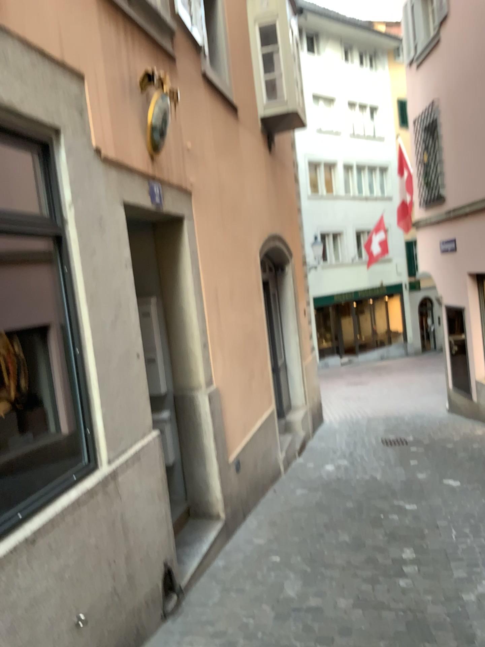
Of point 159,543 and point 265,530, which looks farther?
point 265,530

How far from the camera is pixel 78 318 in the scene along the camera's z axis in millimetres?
2666

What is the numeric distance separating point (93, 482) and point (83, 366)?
559 mm

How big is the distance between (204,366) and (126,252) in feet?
4.74

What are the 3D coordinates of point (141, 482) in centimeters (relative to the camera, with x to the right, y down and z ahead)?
(-58, 91, 307)

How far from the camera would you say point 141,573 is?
9.65ft

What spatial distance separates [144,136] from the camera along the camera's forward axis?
11.7 feet

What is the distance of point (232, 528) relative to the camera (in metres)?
4.56

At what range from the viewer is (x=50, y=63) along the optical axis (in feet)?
8.44

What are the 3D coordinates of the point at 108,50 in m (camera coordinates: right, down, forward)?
(-0.78, -1.56, 3.13)

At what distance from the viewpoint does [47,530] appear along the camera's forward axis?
7.25 feet

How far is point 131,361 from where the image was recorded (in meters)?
3.16

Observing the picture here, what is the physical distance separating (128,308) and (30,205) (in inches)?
30.5

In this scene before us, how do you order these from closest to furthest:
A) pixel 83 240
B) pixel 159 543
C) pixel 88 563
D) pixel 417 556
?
pixel 88 563 → pixel 83 240 → pixel 159 543 → pixel 417 556

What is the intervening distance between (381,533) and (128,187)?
3134 millimetres

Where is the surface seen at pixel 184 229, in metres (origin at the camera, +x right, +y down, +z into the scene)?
(-0.46, -0.71, 4.23)

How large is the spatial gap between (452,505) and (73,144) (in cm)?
411

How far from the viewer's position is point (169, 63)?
4.09 meters

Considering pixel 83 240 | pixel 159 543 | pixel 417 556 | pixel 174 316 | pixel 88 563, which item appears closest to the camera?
pixel 88 563

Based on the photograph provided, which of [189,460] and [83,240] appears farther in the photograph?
[189,460]

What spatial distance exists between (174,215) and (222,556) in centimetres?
254

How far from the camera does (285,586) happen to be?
3.46m

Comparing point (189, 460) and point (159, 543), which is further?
point (189, 460)
